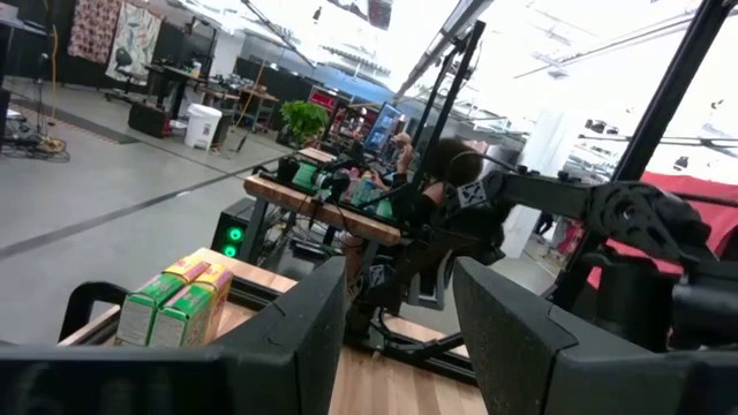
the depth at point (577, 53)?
around 4.077 m
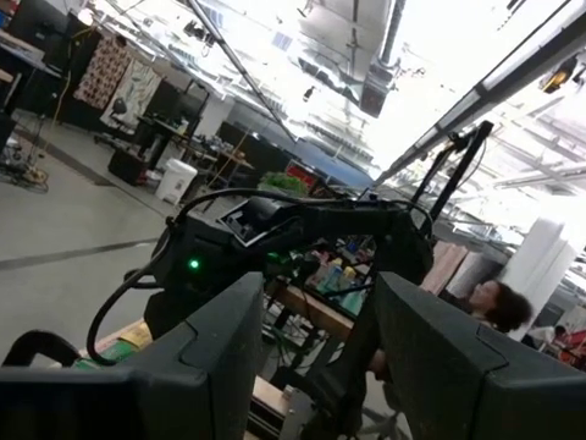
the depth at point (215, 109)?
around 5.627 m
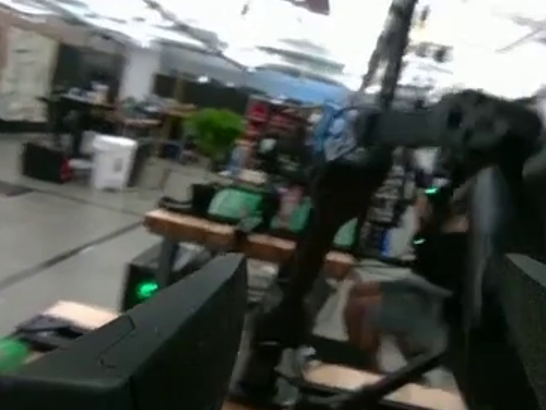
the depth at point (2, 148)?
around 6.124 m
